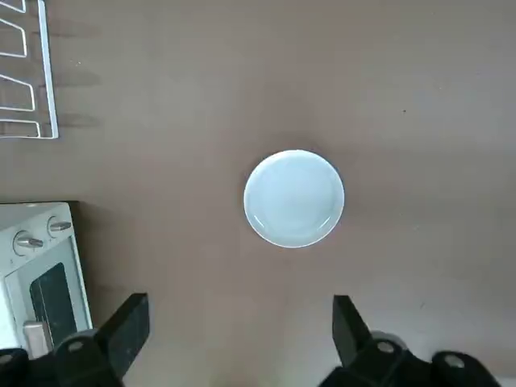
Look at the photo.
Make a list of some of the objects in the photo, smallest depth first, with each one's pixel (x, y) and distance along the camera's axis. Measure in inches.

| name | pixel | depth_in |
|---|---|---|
| white toaster oven | [43, 301] | 20.1 |
| white wire dish rack | [27, 110] | 22.1 |
| white plate | [293, 198] | 23.4 |

